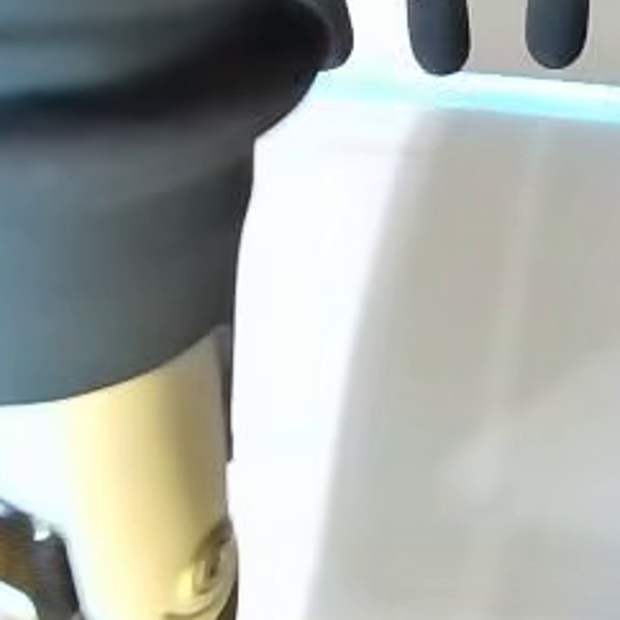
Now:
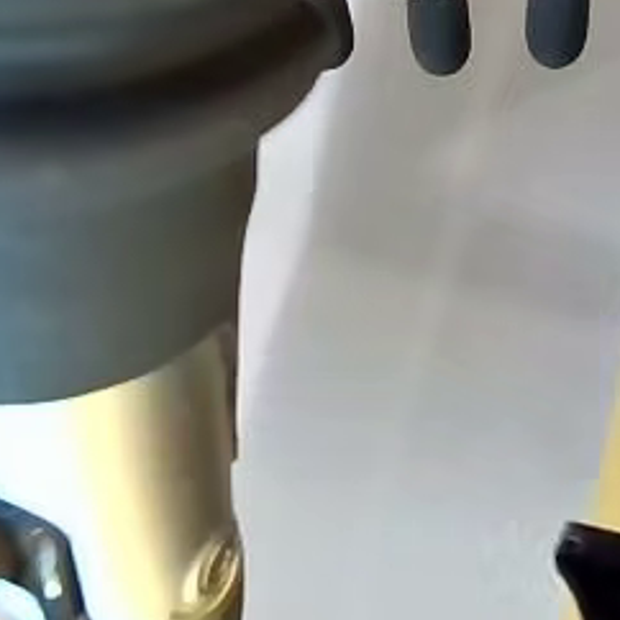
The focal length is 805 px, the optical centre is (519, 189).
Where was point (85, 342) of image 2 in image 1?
on the gripper
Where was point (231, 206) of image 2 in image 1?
on the gripper
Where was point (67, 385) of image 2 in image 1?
on the gripper
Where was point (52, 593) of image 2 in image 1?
on the gripper
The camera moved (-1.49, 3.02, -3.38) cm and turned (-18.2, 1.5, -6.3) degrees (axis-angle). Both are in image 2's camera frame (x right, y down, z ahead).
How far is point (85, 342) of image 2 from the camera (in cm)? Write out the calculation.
In image 1: it moves with the camera, so can't triangulate
Depth: about 6.7 cm
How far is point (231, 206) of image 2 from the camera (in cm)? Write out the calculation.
In image 1: it moves with the camera, so can't triangulate
Depth: about 7.1 cm
